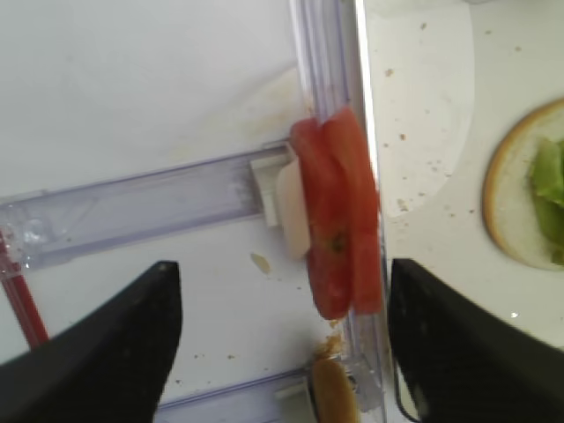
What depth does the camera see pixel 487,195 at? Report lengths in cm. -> 23.0 centimetres
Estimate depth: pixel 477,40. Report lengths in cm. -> 20.8 centimetres
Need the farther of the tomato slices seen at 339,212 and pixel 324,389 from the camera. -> pixel 324,389
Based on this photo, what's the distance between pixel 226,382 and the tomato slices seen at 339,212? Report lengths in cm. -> 14.8 centimetres
